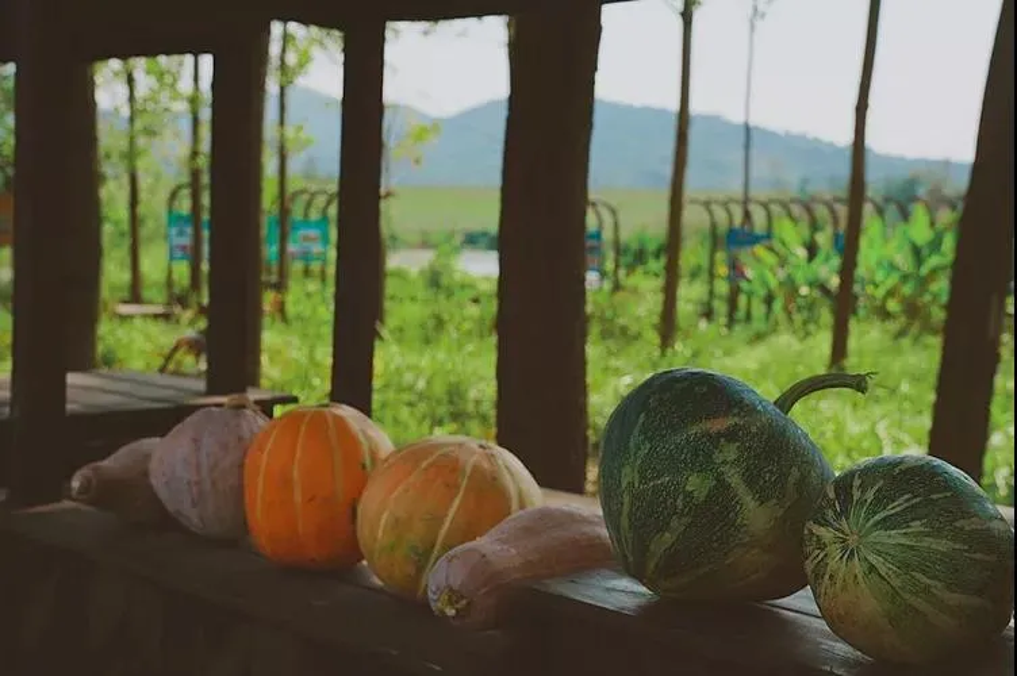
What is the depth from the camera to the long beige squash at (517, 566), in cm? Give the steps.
Opposite edges: (428, 604), (604, 520)
True size parallel to the image plane ≈ 29.4 cm
Size in the image = sqrt((604 - 428)^2 + (604 - 520)^2) = 195 px
Focal length ≈ 1430 px
Distance from the camera = focal length * true size / size in the image = 1430 * 29.4 / 195 = 215.6 cm
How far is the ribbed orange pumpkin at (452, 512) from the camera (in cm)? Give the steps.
Opposite edges: (370, 571), (514, 454)
True size parallel to the image plane ≈ 30.6 cm
Size in the image = sqrt((514 - 370)^2 + (571 - 454)^2) = 186 px
Distance from the camera = focal length * true size / size in the image = 1430 * 30.6 / 186 = 235.3 cm
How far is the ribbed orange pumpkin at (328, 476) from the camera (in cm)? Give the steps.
Opposite edges: (324, 403), (324, 570)
True size parallel to the image plane ≈ 29.5 cm
Size in the image = 570 - 403 = 167 px
Distance from the camera = focal length * true size / size in the image = 1430 * 29.5 / 167 = 252.6 cm
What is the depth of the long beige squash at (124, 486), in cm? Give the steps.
Opposite edges: (69, 491), (155, 492)
True size parallel to the image plane ≈ 18.1 cm
Size in the image = sqrt((155 - 69)^2 + (492 - 491)^2) = 86 px
Distance from the camera = focal length * true size / size in the image = 1430 * 18.1 / 86 = 301.0 cm
